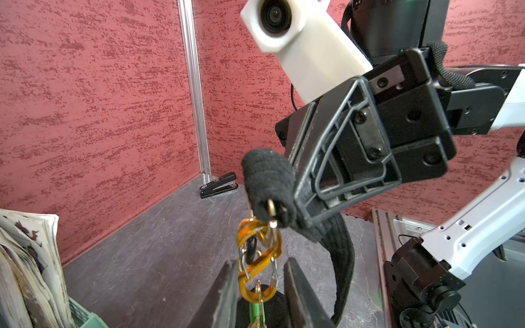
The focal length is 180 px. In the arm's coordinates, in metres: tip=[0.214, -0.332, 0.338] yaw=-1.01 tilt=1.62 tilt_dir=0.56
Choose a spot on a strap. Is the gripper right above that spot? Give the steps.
Strap: at (267, 181)
Spot straight below the gripper: (260, 311)
Gap right in the image ≈ 0.002 m
Gap up in the image ≈ -0.014 m (as if seen from straight overhead; perspective puts the point's pixel above the landing spot)
Image right, in the arm's axes = (cos(yaw), sin(yaw)) = (cos(-1.01), sin(-1.01)) = (0.532, -0.847)
Image up, in the arm's axes = (-sin(yaw), cos(yaw)) = (0.847, 0.532)
Move = gap right × image right + gap up × image up = 0.002 × (0.532, -0.847) + (-0.014) × (0.847, 0.532) = (-0.011, -0.009) m
Target = tip + move = (0.214, -0.332) + (-0.011, -0.009) = (0.203, -0.341) m
Length of the move = √((-0.011)² + (-0.009)²) = 0.014 m
Lined up (within 0.02 m)? 0.014 < 0.02, so yes
